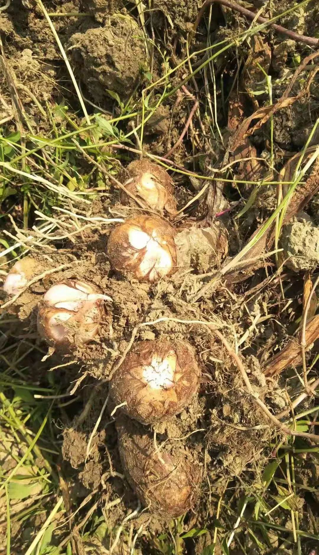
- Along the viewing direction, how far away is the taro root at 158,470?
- Along the camera's viewing axis, the taro root at 158,470 is 24.1 centimetres out.
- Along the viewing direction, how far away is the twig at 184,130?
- Along the camera's viewing axis, the twig at 184,130 is 28.6 centimetres out.
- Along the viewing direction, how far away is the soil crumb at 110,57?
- Along the camera's viewing axis, the soil crumb at 110,57 is 26.6 centimetres out.
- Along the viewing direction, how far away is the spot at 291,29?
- Along the camera's viewing axis, the spot at 291,29 is 25.7 centimetres out.
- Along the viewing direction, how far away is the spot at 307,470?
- Along the camera's viewing axis, the spot at 307,470 is 26.8 centimetres out.
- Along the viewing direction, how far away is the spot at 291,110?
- Along the camera's viewing axis, the spot at 291,110 is 25.8 centimetres out.
